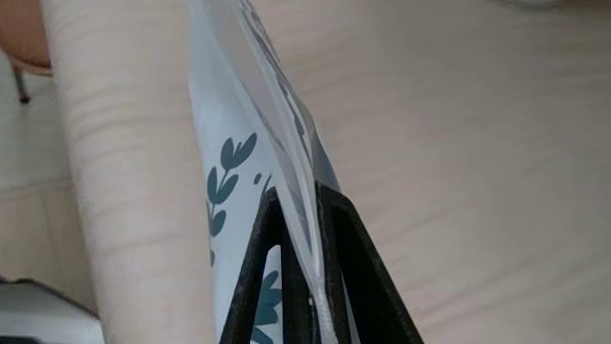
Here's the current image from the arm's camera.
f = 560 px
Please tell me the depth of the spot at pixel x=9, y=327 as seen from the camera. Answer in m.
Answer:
0.715 metres
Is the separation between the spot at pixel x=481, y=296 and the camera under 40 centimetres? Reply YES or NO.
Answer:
YES
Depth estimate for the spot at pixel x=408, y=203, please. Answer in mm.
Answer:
279 millimetres
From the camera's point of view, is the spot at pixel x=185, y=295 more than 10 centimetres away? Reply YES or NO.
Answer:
YES
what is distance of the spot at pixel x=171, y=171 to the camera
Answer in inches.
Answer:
10.7 inches
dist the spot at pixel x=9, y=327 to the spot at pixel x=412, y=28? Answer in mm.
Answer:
666 millimetres
